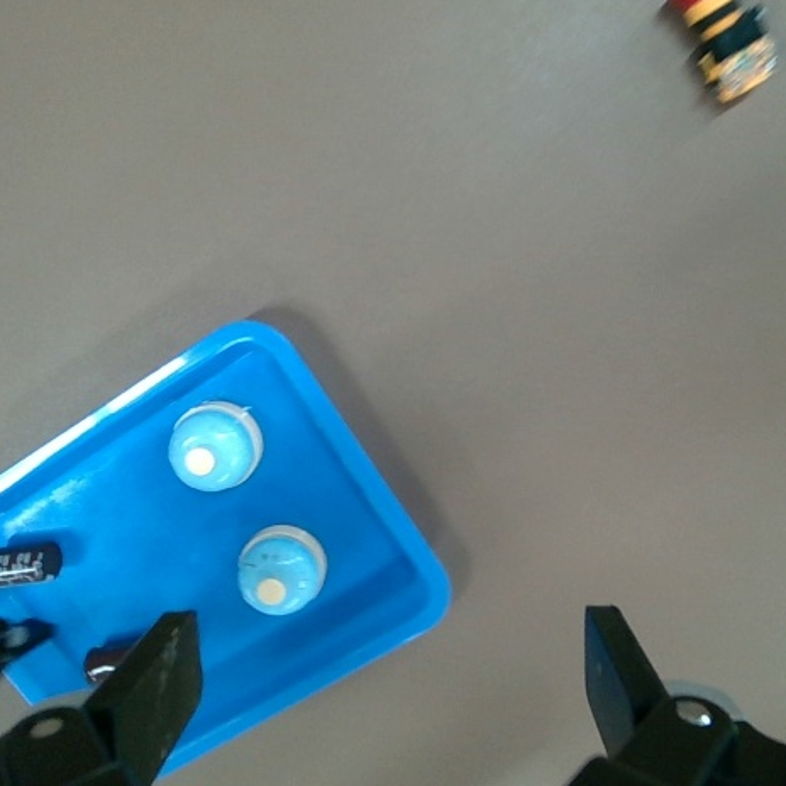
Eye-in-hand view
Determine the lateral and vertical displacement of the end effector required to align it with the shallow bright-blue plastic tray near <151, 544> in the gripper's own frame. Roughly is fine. left: 0.20 meters, down: 0.10 meters
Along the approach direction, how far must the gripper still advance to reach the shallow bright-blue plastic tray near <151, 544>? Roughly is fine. ~0.33 meters
